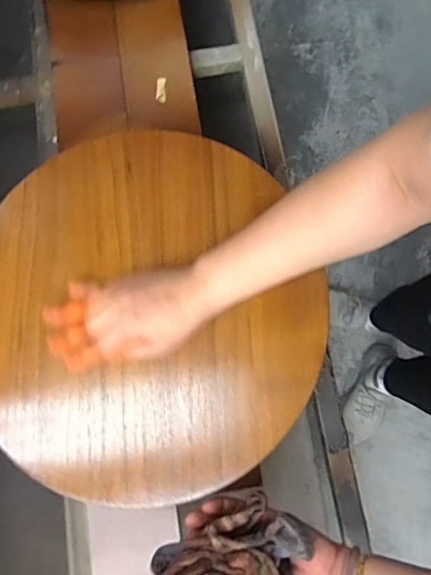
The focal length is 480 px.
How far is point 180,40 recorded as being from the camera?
68.6 cm

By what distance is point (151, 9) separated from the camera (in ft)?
2.25

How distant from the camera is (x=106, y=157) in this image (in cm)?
56.7

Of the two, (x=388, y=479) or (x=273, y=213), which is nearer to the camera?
(x=273, y=213)

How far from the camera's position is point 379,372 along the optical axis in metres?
1.25

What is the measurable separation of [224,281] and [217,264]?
1.9cm

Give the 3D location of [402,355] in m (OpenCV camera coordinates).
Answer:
(0.494, 0.167, 1.298)

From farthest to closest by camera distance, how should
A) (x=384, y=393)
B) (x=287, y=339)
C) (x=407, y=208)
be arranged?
1. (x=384, y=393)
2. (x=287, y=339)
3. (x=407, y=208)

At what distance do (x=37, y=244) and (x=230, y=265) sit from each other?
0.24 m

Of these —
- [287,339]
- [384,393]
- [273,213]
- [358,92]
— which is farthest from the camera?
[358,92]

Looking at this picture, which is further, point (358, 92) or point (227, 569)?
point (358, 92)

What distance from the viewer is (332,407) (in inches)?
25.30

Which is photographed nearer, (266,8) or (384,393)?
(384,393)

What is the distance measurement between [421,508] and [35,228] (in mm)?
1226

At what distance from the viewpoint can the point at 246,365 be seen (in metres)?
0.54

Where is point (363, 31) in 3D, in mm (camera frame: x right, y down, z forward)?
(502, -869, 1496)

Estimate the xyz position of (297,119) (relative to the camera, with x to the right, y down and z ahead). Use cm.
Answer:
(27.0, -56.1, 150.3)

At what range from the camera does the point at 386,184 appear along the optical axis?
38.4 cm

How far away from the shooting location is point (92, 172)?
563 mm

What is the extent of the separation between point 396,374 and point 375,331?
4.82 inches

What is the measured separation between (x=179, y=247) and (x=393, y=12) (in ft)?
4.79

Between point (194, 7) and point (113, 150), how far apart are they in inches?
29.28

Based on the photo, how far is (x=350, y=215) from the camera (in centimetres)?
41.4
